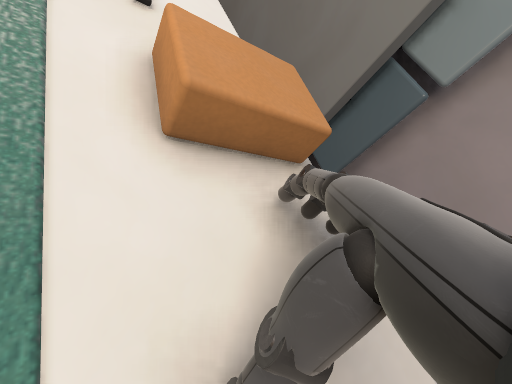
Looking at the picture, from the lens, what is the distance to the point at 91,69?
0.668 feet

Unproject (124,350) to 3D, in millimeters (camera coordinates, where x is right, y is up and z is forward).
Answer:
(-60, -72, 115)

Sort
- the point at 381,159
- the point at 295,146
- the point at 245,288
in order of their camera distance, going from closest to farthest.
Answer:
the point at 245,288
the point at 295,146
the point at 381,159

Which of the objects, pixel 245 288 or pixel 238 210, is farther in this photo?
pixel 238 210

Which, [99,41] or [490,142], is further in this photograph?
[490,142]

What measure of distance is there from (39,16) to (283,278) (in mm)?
281

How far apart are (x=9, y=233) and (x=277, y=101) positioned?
198 millimetres

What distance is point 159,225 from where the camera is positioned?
0.158 meters

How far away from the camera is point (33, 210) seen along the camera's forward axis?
4.89 inches

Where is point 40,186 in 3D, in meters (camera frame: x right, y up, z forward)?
(-0.113, 0.003, 0.133)

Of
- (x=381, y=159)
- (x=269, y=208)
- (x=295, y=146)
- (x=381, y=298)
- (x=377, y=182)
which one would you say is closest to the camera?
(x=381, y=298)

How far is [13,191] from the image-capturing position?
4.89 inches

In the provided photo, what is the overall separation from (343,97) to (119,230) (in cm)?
96.4

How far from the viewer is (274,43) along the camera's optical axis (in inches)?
47.56

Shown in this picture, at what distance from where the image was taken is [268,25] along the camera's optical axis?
1242mm

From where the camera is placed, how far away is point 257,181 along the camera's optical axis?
0.235m

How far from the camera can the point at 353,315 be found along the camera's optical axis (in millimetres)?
78

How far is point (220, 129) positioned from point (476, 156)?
100.0cm

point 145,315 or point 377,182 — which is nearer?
point 377,182

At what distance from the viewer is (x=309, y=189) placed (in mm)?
161

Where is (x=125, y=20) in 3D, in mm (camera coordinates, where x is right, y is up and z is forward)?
(-140, 184, 271)

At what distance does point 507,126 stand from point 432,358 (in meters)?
1.076

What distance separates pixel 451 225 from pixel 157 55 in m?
0.256
